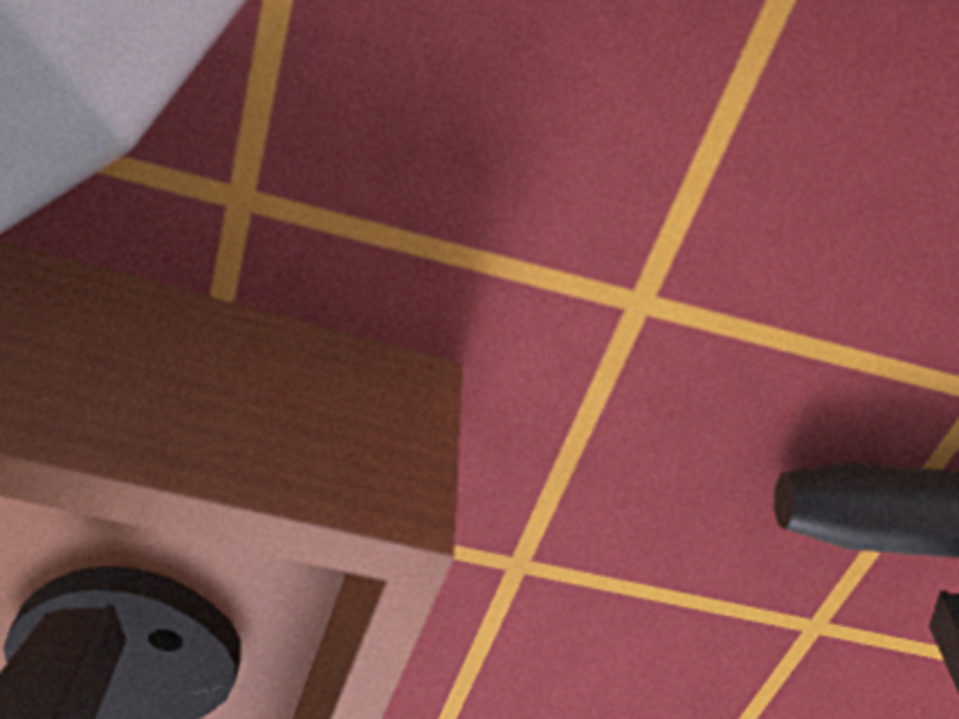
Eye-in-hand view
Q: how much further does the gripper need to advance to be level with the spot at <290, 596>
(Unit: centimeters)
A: 0.7
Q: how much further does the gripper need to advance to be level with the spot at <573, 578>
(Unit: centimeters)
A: 1.1
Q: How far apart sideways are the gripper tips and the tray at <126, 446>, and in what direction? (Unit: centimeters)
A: left 3.1
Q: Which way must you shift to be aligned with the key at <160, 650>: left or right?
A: left
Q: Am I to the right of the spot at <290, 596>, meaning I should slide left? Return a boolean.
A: true
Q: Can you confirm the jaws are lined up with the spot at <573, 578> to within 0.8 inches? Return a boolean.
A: true
